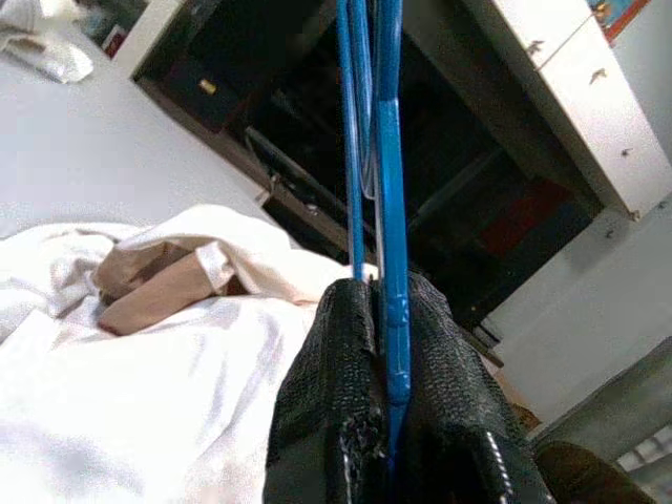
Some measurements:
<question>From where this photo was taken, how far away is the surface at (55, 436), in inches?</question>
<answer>6.7</answer>
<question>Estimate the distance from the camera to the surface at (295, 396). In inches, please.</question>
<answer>2.5</answer>
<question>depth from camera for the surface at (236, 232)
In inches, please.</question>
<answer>9.3</answer>
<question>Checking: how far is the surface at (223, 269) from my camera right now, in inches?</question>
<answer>9.3</answer>
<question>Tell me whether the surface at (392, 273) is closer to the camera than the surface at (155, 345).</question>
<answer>yes</answer>
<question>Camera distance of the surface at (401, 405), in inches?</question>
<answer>2.5</answer>
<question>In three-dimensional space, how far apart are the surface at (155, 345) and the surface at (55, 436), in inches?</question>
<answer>2.1</answer>
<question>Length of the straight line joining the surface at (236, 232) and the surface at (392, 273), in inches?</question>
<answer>7.2</answer>
